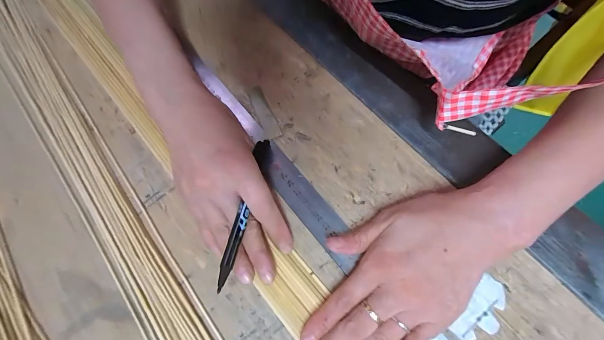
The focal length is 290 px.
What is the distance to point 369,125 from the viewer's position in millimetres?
283

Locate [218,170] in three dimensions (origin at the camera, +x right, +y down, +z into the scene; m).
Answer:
(-0.063, 0.000, 0.219)

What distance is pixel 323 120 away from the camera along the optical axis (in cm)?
28.8

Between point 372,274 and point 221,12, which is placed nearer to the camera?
point 372,274

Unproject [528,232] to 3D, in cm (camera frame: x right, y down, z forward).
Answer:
(15.8, 4.4, 20.3)

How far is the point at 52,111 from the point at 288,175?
0.254 metres

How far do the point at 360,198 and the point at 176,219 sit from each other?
165 millimetres

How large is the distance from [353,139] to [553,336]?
216 millimetres

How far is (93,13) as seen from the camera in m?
0.347

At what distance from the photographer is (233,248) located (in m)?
0.210

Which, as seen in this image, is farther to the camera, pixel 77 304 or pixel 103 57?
pixel 103 57

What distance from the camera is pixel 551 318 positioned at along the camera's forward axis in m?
0.220

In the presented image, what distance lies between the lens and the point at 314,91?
302 mm

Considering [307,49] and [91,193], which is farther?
[307,49]

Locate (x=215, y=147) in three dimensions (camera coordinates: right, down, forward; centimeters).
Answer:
(-6.7, -1.7, 22.4)

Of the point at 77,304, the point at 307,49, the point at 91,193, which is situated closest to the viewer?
the point at 77,304

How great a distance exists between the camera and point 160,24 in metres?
0.260

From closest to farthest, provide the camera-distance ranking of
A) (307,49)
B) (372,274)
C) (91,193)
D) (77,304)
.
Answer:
(372,274) < (77,304) < (91,193) < (307,49)

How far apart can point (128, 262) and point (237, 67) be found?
0.214 meters

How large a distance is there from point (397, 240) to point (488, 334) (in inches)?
3.94

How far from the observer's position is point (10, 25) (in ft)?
1.122

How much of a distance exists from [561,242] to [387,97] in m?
0.189

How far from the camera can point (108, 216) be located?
259 mm
